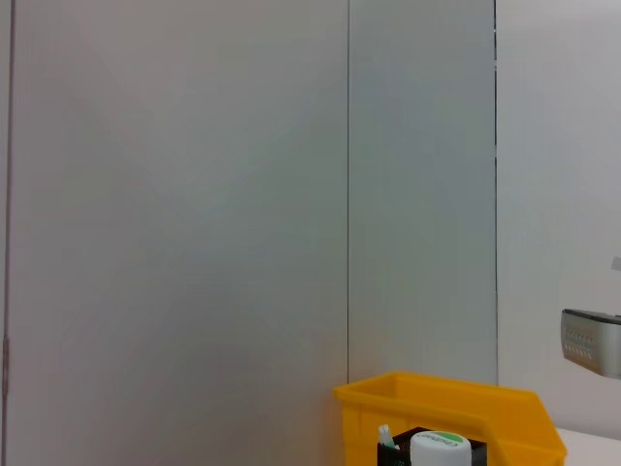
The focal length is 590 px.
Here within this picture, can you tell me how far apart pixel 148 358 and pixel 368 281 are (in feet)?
1.100

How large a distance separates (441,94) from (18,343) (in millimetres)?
707

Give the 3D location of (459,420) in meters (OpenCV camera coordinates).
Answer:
(0.155, 0.185, 0.594)

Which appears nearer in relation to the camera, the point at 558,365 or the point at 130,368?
the point at 130,368

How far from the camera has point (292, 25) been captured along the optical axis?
0.695 metres

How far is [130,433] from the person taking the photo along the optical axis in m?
0.534

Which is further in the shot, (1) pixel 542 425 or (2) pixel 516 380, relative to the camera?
(2) pixel 516 380

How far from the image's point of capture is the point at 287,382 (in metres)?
0.675

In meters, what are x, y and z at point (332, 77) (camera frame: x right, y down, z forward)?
(0.036, -0.199, 0.745)

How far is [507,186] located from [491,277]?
0.162 metres

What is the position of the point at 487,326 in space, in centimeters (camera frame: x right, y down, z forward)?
(31.8, 15.8, 102.9)

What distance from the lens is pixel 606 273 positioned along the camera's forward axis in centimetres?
94.4

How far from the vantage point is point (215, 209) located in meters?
0.607

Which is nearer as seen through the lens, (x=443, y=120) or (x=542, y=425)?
(x=542, y=425)

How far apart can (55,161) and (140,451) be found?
268 mm

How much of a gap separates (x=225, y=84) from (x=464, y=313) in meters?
0.567

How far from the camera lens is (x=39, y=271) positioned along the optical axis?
480 mm

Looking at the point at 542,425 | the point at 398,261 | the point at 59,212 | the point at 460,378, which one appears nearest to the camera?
the point at 59,212

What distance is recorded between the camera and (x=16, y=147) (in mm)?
470

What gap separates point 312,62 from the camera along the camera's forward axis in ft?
2.362

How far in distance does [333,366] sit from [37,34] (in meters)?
0.481

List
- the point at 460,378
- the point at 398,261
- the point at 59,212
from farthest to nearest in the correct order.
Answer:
the point at 460,378 → the point at 398,261 → the point at 59,212

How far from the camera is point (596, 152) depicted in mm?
959
